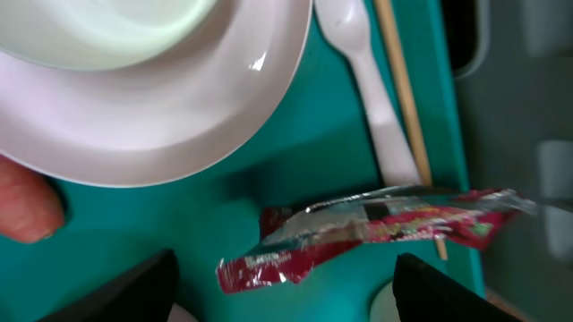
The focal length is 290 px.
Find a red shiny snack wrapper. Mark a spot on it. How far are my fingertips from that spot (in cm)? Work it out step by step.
Where the fingertips would meet: pixel (284, 264), depth ≈ 9.5 cm
Red shiny snack wrapper: pixel (309, 233), depth ≈ 13.2 cm
Ahead = object depth − fingertip depth = 13.2 − 9.5 = 3.7 cm
Right of the fingertips ≈ 1.1 cm
Down from the fingertips ≈ -0.1 cm
Straight-line distance = √(ahead² + right² + down²) = √(3.7² + 1.1² + (-0.1)²) = 3.9 cm
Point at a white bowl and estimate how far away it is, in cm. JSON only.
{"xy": [76, 35], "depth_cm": 14.3}
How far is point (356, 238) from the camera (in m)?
0.126
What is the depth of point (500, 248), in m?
0.170
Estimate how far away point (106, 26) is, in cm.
14.4
